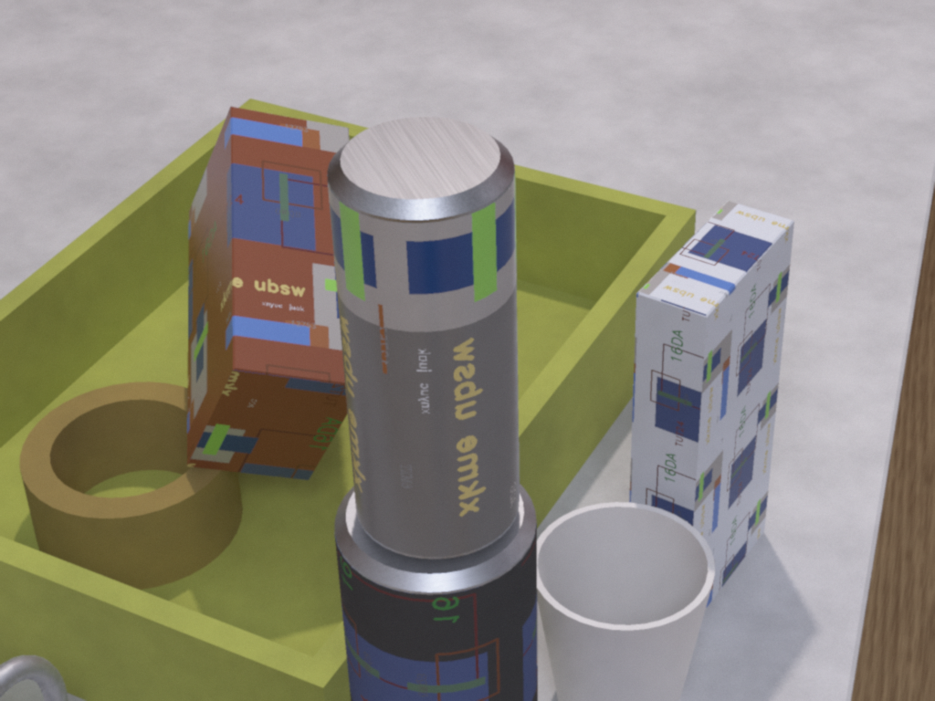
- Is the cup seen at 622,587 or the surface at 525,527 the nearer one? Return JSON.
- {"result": "surface at 525,527"}
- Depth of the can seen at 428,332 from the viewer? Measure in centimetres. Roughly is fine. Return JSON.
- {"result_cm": 51}
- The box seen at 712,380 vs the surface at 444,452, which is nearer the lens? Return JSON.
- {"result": "surface at 444,452"}
